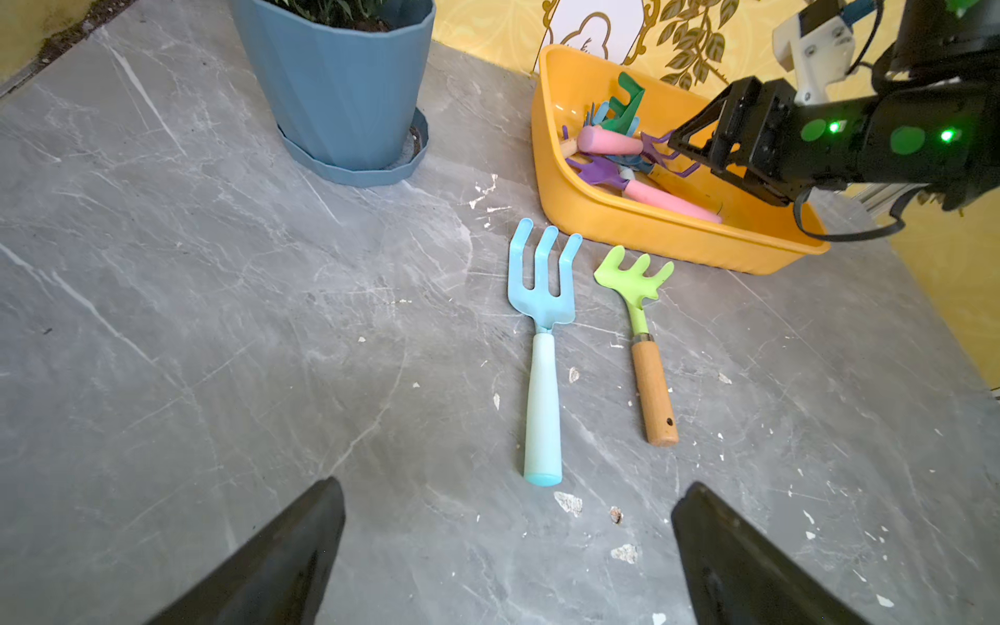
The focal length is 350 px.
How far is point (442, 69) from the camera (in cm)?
44.9
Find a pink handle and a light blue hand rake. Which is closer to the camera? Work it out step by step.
Pink handle: pixel (595, 139), depth ≈ 39.3 cm
Light blue hand rake: pixel (550, 309), depth ≈ 31.1 cm
Comparison: 31.1 < 39.3
Closer to the camera: light blue hand rake
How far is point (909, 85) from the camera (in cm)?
18.7
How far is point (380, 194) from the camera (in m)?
0.320
